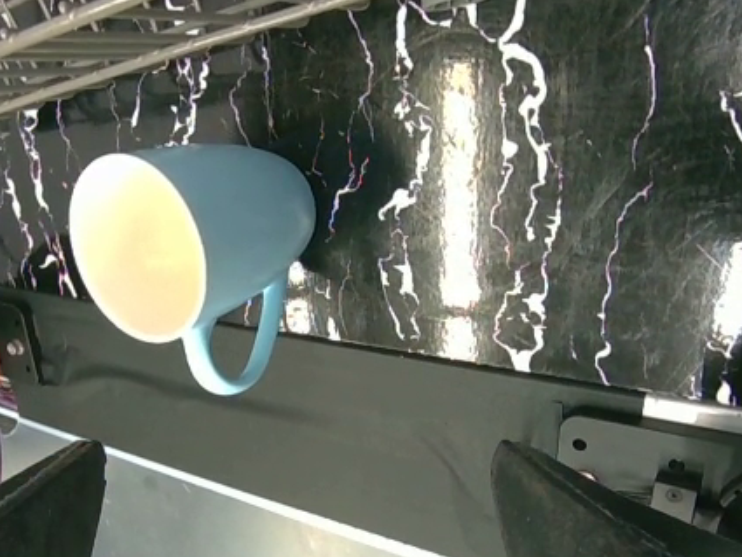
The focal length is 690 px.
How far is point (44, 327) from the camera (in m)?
0.540
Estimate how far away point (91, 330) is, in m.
0.505
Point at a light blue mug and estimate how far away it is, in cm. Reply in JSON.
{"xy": [154, 264], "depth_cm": 33.1}
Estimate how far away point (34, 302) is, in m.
0.536
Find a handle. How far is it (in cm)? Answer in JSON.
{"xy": [198, 343], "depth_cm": 30.6}
